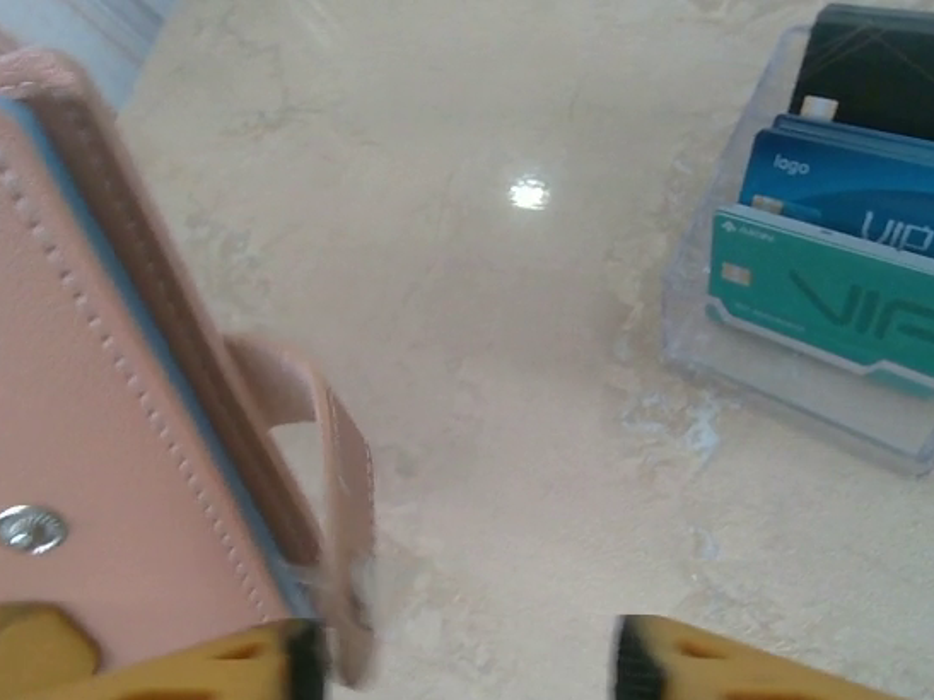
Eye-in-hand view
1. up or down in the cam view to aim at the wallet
Shift up, then it points at the wallet.
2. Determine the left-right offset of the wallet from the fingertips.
Best guess: 4.8 centimeters left.
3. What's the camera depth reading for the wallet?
About 8.9 centimeters from the camera.
